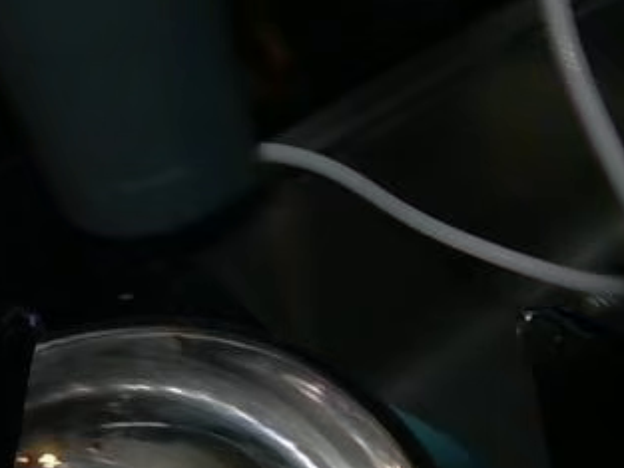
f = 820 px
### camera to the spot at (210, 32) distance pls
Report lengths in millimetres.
361 mm

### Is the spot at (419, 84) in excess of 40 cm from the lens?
yep

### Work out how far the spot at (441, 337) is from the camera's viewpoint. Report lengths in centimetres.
58.0 cm

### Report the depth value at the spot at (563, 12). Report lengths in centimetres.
38.6 cm

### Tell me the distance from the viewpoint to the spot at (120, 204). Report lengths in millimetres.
384 mm

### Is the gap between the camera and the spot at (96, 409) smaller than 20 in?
yep

